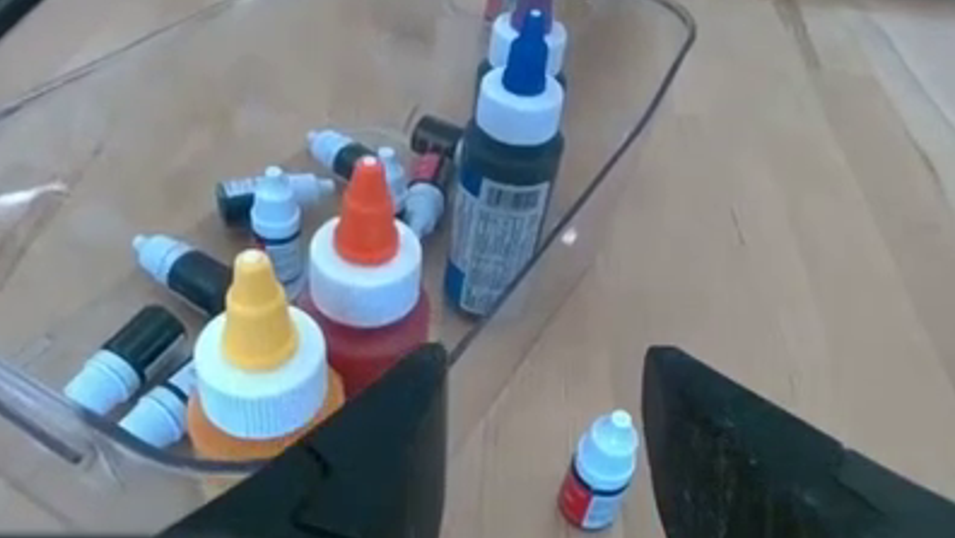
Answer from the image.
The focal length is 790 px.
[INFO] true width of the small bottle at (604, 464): 1.7 centimeters
